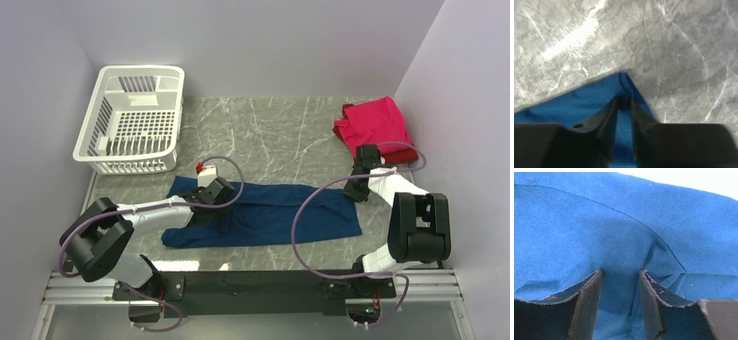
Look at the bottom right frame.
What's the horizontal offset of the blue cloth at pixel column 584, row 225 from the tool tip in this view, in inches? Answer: Left: 1.4 inches
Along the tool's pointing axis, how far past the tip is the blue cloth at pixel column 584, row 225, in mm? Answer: 27 millimeters
